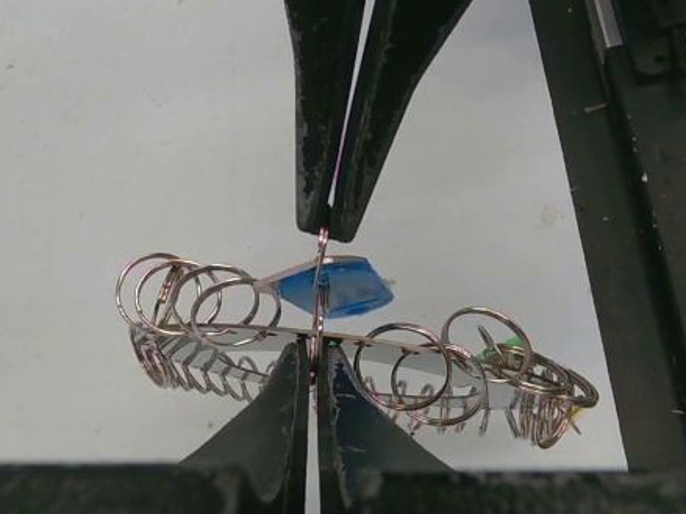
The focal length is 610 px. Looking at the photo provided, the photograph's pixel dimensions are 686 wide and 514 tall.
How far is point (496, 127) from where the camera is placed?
1.386 ft

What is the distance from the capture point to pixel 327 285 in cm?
15.2

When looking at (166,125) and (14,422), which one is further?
(166,125)

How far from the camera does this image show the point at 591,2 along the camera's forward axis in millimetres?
445

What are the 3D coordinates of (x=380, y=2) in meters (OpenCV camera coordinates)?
(0.006, -0.040, 0.098)

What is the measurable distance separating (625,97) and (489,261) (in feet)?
0.457

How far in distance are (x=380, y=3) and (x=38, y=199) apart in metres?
0.490

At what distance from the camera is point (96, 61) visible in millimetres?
550

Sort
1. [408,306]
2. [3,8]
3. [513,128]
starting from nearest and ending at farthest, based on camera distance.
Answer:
1. [408,306]
2. [513,128]
3. [3,8]

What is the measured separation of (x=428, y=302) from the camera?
38.9cm

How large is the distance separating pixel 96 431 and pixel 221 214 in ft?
0.589

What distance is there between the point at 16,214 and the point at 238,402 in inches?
10.66

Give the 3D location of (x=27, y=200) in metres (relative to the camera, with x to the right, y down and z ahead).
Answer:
(-0.270, -0.048, 0.513)

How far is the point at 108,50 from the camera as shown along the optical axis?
0.551 metres

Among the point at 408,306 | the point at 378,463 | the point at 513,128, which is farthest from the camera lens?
the point at 513,128

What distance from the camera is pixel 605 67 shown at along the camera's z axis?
42.4 centimetres

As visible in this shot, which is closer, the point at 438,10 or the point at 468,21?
the point at 438,10

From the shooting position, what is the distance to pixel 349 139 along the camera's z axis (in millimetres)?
118

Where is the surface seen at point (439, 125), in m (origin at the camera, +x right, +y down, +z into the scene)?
(0.068, -0.092, 0.434)

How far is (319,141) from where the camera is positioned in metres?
0.117

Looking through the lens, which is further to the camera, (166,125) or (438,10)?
(166,125)

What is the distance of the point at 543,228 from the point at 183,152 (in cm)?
27.9

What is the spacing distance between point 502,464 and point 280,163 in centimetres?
25.9
